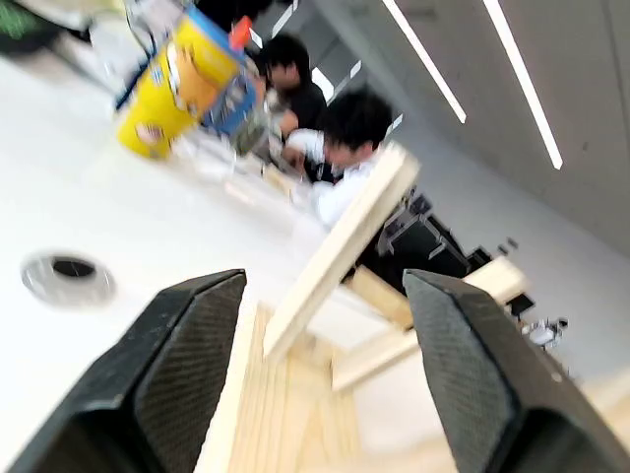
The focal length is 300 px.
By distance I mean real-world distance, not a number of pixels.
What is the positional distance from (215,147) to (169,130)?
0.26 meters

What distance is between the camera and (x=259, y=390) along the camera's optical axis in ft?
0.78

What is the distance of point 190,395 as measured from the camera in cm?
6.5

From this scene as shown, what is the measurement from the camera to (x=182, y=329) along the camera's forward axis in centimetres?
6.2

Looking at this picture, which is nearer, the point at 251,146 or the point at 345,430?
the point at 345,430

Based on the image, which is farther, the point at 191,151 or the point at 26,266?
the point at 191,151

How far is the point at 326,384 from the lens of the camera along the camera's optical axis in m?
0.31

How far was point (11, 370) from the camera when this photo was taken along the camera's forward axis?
0.17m

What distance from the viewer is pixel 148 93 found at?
0.39m

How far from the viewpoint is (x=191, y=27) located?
36.0cm

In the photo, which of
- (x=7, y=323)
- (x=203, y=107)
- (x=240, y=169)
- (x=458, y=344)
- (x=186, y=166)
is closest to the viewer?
(x=458, y=344)

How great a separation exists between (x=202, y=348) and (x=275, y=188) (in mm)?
730

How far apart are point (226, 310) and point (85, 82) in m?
0.59

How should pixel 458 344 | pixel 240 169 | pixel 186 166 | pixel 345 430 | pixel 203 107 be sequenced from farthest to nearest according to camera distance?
pixel 240 169
pixel 186 166
pixel 203 107
pixel 345 430
pixel 458 344

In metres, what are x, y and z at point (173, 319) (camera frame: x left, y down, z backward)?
(0.031, 0.013, -0.062)

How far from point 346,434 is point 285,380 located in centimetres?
8.1

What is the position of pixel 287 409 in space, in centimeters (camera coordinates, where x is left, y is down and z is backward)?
(2.8, 12.4, -24.5)

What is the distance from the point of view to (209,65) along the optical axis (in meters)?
0.38

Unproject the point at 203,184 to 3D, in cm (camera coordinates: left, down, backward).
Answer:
(19.8, -12.3, -49.7)

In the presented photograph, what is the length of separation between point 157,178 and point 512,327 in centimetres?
46.0

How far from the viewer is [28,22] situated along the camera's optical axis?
0.45 m

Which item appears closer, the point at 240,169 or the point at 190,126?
the point at 190,126

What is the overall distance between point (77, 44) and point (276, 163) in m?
0.54
